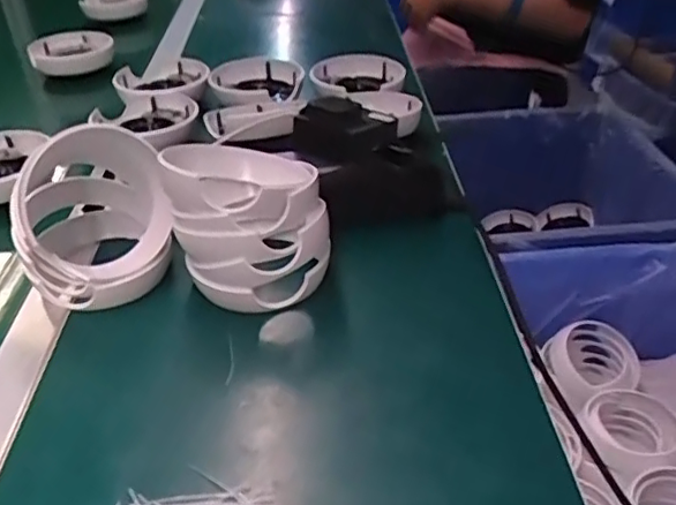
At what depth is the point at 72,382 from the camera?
469mm

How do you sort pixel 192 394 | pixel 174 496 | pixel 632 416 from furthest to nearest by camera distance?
pixel 632 416, pixel 192 394, pixel 174 496

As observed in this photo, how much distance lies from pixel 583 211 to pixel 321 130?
85.9 cm

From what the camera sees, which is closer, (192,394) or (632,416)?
(192,394)

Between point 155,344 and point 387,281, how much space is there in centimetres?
18.8

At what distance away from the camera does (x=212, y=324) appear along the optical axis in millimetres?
511

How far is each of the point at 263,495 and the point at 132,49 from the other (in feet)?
3.280

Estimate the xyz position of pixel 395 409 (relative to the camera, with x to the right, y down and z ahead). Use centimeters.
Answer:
(3.8, 10.4, 43.2)

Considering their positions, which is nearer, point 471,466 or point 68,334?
point 471,466

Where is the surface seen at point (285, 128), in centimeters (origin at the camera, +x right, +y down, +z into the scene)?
(-5.1, -12.1, 64.7)

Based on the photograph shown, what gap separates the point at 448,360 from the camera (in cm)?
47.0

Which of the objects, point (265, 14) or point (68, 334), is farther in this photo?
point (265, 14)

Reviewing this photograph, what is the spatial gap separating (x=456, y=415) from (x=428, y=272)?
0.536 ft

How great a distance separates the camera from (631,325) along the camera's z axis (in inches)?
36.58

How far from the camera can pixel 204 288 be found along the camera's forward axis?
522 mm

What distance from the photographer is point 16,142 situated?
73.5cm

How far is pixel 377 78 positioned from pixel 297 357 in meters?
0.500

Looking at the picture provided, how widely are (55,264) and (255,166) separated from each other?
0.573 feet

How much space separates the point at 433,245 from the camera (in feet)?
1.933

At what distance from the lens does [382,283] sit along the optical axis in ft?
1.768

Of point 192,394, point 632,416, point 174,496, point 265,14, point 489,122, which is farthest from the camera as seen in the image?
point 265,14

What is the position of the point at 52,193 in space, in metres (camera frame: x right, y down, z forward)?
(-0.259, -0.054, 0.602)

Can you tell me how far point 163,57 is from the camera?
950 millimetres
